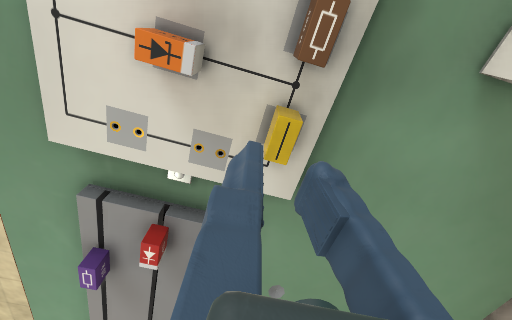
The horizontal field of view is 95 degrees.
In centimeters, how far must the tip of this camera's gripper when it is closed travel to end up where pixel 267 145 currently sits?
3.0

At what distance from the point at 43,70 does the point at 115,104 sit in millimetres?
54

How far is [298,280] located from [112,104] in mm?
294

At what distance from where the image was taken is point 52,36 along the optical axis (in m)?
0.165

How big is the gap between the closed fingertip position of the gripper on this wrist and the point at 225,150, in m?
0.060

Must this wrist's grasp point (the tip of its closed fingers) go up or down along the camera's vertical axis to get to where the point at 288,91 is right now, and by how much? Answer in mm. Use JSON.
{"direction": "up", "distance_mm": 55}

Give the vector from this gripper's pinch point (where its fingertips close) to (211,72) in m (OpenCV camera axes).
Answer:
(-0.034, -0.068, 0.022)

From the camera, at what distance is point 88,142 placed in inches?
8.00

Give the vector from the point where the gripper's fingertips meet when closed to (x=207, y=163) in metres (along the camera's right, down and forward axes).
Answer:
(-0.044, -0.001, 0.059)

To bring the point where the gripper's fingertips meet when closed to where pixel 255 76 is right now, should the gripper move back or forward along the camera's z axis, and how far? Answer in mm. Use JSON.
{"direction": "forward", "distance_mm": 23}

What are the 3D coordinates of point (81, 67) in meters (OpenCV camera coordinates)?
(-0.129, -0.068, 0.174)

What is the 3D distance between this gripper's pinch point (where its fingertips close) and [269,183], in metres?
0.070

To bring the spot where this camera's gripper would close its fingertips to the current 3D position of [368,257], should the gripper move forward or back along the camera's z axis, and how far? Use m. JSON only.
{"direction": "back", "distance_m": 0.059}

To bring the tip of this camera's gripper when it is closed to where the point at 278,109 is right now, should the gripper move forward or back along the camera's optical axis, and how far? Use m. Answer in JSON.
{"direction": "forward", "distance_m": 0.021}

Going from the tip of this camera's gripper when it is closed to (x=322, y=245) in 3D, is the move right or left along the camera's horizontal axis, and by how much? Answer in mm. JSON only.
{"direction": "right", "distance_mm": 31}

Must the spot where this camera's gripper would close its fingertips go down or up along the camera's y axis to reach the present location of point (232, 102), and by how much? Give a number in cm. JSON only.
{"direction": "up", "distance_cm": 4.8}

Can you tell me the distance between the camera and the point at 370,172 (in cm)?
23.2

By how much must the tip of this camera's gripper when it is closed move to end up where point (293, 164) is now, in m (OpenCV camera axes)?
(0.032, 0.000, 0.057)

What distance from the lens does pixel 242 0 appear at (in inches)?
5.96

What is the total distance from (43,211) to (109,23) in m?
0.235
